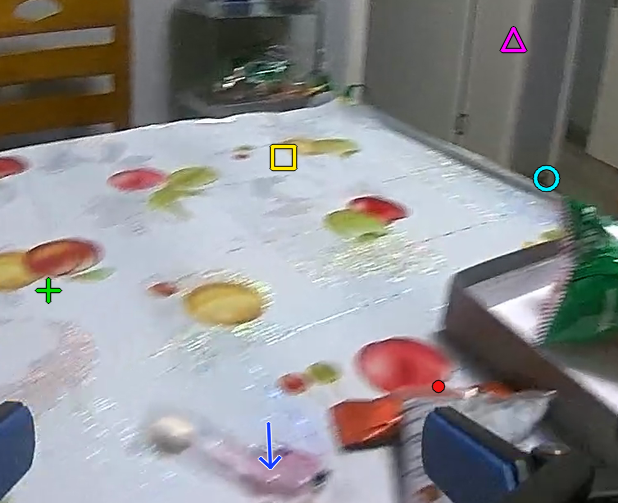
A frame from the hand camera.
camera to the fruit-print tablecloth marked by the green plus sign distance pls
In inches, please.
~15.8 in.
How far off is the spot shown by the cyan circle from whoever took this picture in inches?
~111.0 in.
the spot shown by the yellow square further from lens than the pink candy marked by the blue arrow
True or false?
True.
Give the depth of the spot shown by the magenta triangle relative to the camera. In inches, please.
~91.7 in.
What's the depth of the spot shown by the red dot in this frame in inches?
~13.7 in.
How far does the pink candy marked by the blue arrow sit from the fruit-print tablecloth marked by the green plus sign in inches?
~8.6 in.
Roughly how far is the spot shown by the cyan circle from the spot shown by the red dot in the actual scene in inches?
~107.8 in.
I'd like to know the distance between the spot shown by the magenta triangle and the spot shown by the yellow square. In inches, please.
~80.3 in.
